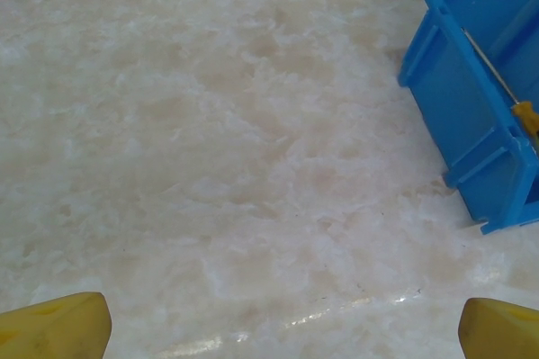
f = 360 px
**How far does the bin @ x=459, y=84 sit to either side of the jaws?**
Right 16.5 cm

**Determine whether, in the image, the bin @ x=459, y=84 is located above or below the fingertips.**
Above

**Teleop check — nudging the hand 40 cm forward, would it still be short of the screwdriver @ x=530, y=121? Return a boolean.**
False

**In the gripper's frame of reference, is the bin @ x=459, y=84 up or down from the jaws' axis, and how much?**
Up 1.1 cm

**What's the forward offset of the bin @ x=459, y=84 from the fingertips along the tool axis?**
27.3 cm

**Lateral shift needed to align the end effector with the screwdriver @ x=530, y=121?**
Right 22.9 cm

